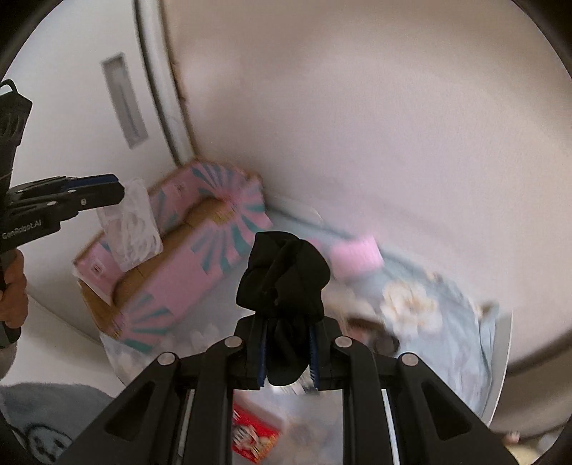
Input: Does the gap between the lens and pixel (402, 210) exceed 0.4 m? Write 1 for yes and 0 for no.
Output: 0
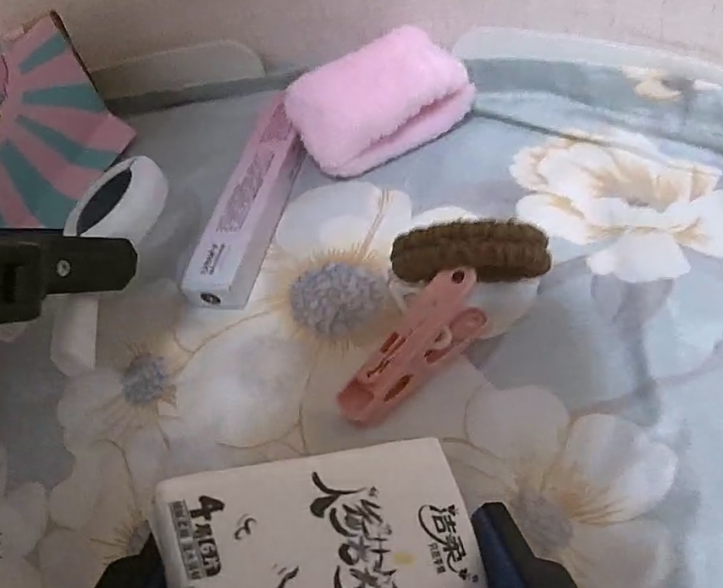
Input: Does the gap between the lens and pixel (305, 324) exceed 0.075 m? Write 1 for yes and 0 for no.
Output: 1
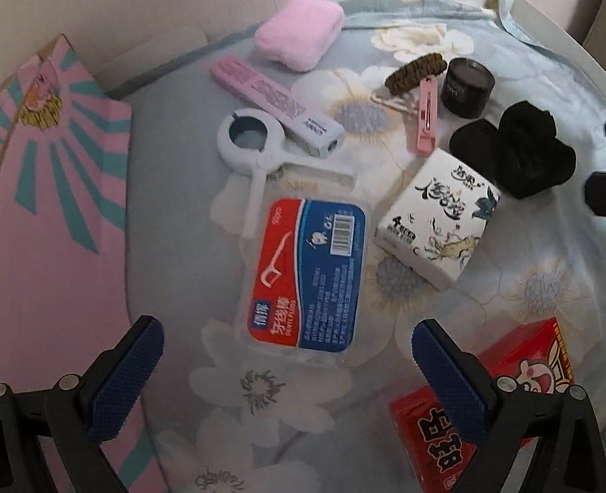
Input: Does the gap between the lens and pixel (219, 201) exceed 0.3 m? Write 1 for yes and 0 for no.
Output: 0
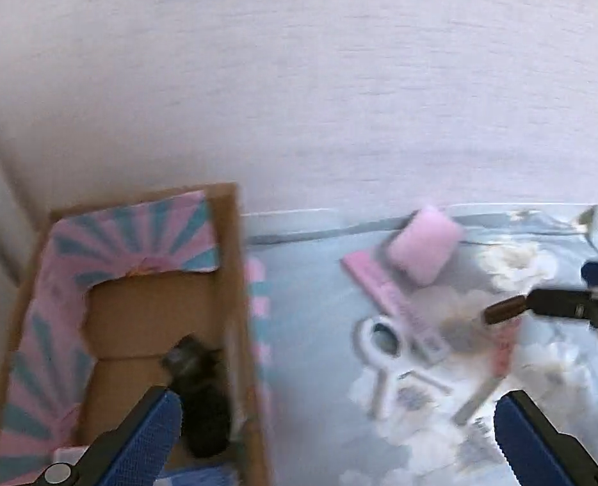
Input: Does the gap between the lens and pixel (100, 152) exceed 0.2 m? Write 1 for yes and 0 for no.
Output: 1
